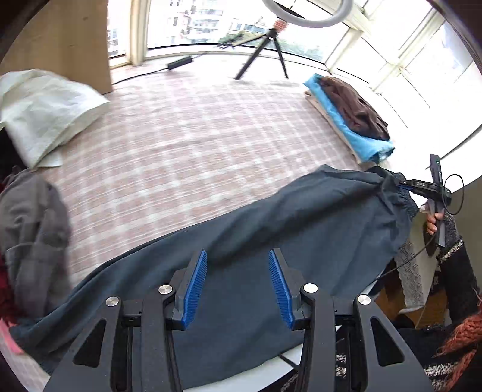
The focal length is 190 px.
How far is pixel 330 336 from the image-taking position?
47 mm

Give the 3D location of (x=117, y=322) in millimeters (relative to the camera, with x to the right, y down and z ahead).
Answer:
(-48, 46, 51)

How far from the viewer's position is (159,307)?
0.207 feet

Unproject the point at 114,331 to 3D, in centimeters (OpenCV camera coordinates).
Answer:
(-4.6, 4.7, 4.5)

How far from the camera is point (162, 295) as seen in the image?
71 millimetres

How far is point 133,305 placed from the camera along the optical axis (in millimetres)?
66

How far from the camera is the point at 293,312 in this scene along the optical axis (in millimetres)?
65

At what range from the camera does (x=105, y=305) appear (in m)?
0.06

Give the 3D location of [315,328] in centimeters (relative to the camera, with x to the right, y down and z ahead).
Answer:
(2.8, 4.5, 5.2)

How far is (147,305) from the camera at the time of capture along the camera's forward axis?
0.06 meters

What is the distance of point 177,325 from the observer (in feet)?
0.20

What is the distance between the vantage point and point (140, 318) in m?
0.06
